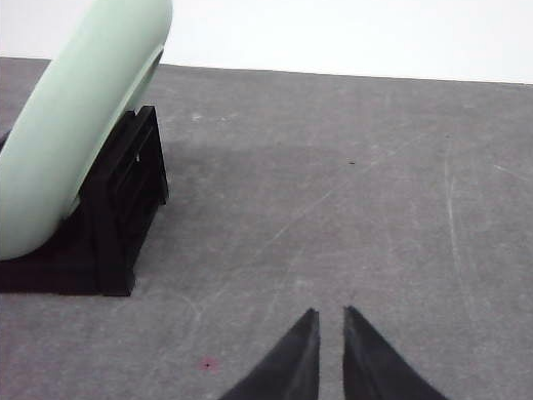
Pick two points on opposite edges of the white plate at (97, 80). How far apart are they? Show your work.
True span: about 4.1 cm
Opposite edges: (35, 89), (108, 133)
Apparent span = sqrt((108 - 35)^2 + (133 - 89)^2) = 85 px
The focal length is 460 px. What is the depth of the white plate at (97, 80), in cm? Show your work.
Distance from the camera = focal length * true span / apparent span = 460 * 4.1 / 85 = 22.2 cm
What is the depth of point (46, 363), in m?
0.241
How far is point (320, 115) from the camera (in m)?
0.551
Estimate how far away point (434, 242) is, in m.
0.351
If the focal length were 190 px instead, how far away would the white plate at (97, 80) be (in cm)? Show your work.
Distance from the camera = focal length * true span / apparent span = 190 * 4.1 / 85 = 9.2 cm
